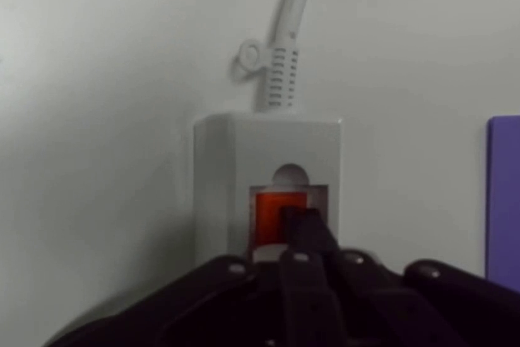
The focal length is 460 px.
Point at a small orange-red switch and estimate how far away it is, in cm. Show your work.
Location: (270, 201)
Edge pixels: (280, 192), (280, 243)
Size in pixels = 243 - 192 = 51 px
Physical size: about 1.9 cm
Distance from the camera = focal length * physical size / size in pixels = 460 * 1.9 / 51 = 17.1 cm
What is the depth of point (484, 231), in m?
0.265
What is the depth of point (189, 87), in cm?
19.5
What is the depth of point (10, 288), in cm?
17.5
